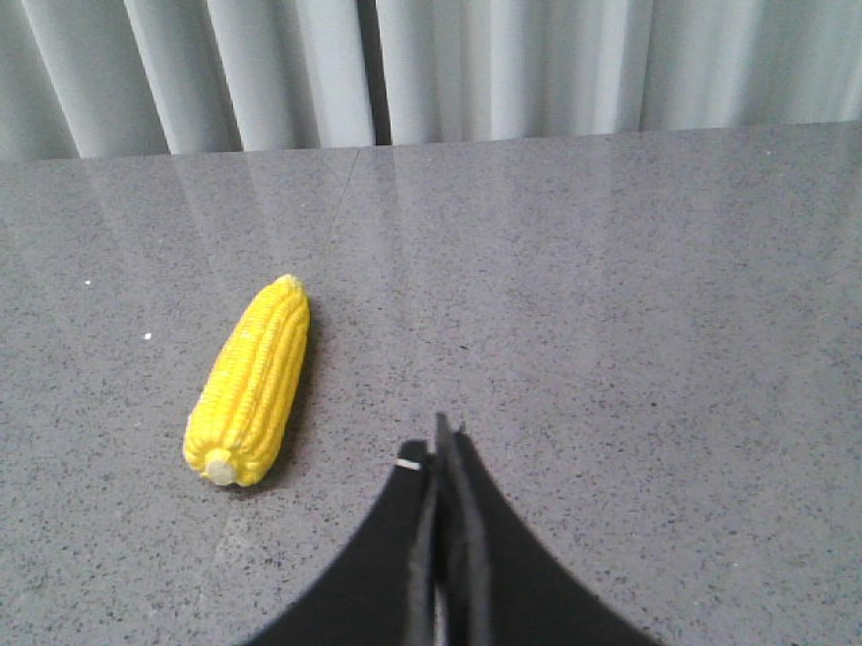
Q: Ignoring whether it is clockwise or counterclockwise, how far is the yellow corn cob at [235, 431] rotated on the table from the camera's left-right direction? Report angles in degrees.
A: 86°
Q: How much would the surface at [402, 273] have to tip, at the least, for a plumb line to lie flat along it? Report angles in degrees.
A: 90°
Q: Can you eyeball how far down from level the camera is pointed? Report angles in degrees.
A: 37°
